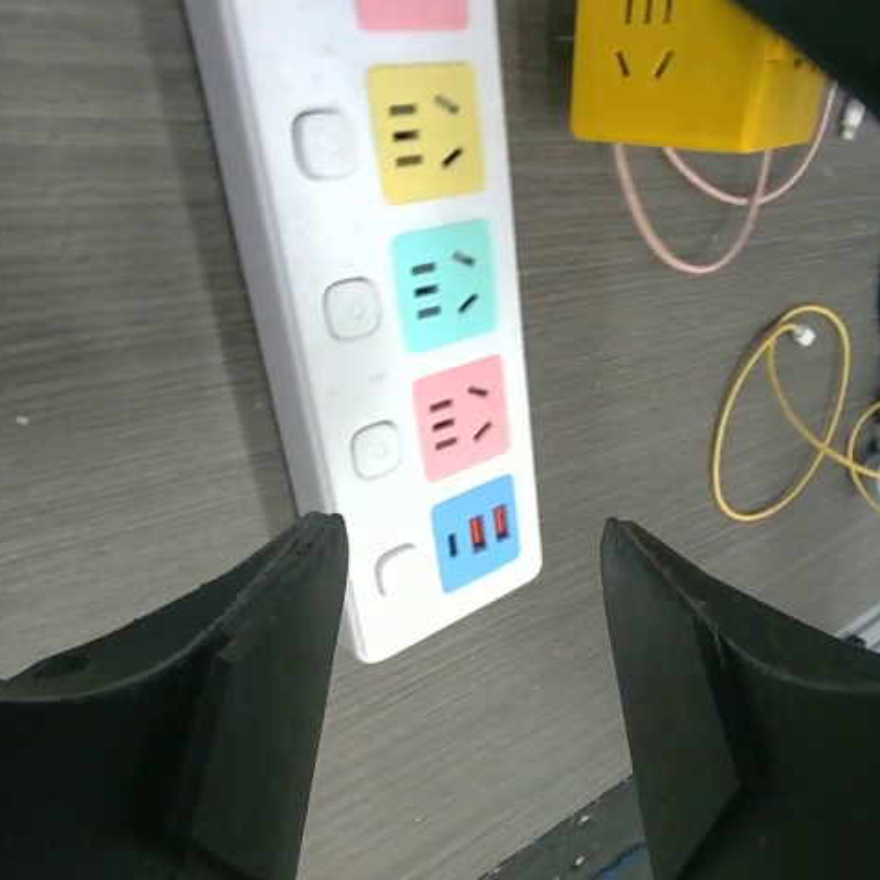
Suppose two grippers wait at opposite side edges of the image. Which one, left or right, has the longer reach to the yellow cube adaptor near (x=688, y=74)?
left
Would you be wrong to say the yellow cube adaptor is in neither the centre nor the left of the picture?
no
